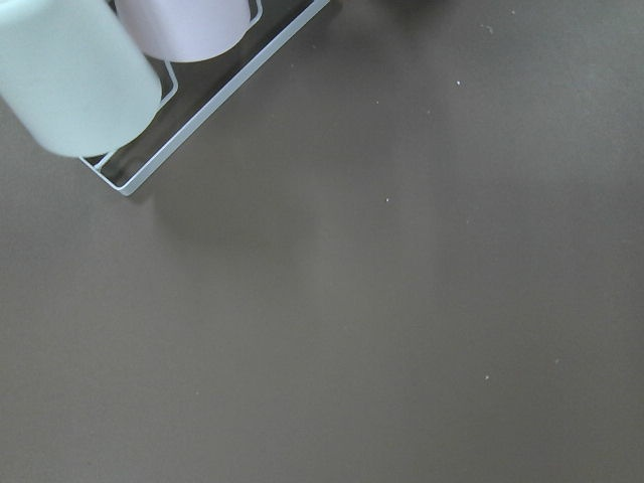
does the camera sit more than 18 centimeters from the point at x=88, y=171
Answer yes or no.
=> yes
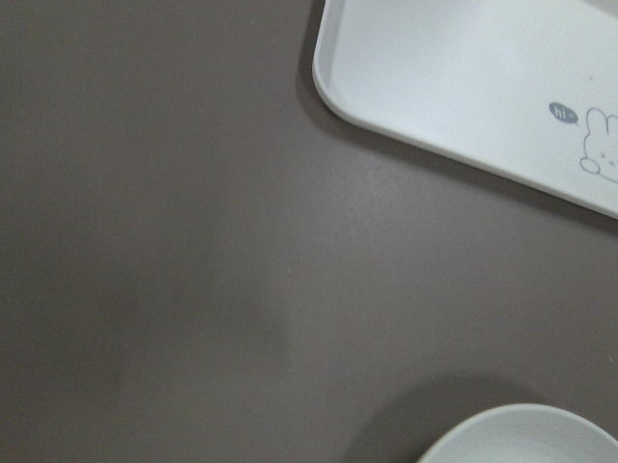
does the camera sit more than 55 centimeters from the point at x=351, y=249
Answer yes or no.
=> no
